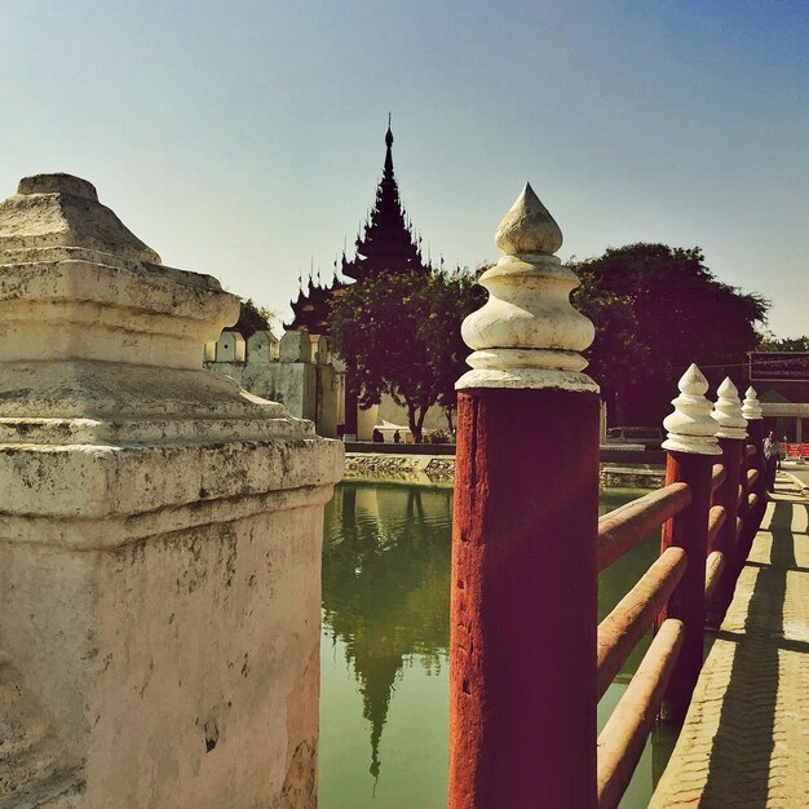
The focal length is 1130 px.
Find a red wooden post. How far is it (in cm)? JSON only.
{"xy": [689, 527], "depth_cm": 489.0}
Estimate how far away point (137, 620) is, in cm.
298.6
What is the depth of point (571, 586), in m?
3.259
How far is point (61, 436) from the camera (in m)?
2.983
